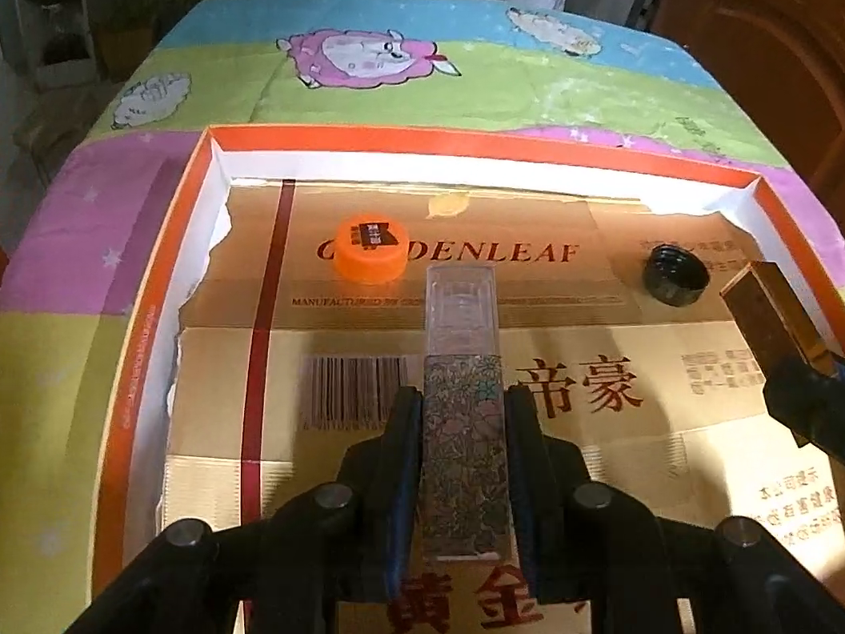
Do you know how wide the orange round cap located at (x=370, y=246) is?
Just about 2.8 centimeters.

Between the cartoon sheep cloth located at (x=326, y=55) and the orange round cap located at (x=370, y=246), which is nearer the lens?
I'd say the orange round cap.

